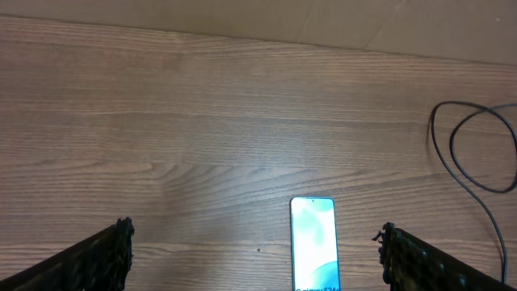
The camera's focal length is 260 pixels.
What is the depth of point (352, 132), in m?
0.49
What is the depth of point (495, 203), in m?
0.50
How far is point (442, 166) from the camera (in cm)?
50.4
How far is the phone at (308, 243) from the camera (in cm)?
42.8
